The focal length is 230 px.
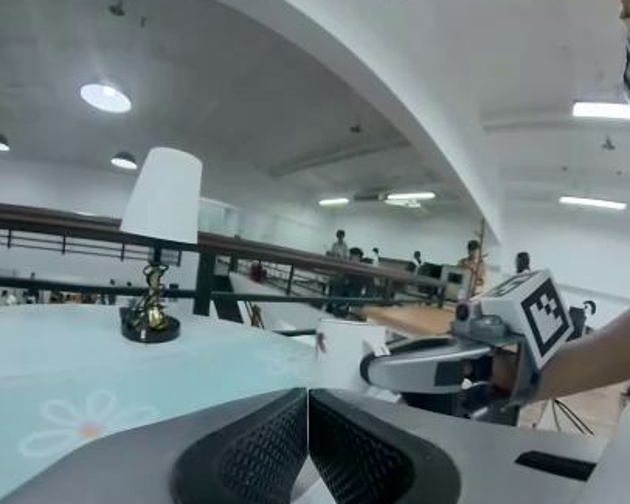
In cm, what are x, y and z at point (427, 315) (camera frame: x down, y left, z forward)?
(38.4, -70.0, 135.2)

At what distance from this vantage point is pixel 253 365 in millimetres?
401

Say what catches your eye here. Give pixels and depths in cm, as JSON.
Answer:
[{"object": "small lamp", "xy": [159, 252], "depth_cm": 42.3}]

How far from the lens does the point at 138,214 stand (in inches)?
14.11

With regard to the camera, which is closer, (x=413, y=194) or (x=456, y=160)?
(x=456, y=160)

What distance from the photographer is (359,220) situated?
6.043 metres

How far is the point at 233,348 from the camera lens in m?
0.452

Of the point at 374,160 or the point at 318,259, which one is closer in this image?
the point at 318,259

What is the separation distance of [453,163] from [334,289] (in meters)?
2.493

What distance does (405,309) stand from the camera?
4.781 ft

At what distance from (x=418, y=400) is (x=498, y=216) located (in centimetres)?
557.2

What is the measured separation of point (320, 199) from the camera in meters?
6.112

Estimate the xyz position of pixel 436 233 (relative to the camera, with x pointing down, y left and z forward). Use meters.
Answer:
(-0.487, -2.960, 5.435)

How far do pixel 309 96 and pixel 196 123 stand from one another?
2.313 m

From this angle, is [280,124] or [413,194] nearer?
[280,124]

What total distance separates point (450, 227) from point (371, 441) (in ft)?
20.303

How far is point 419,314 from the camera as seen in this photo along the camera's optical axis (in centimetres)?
136.1

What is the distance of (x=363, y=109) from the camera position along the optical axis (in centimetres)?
320.9
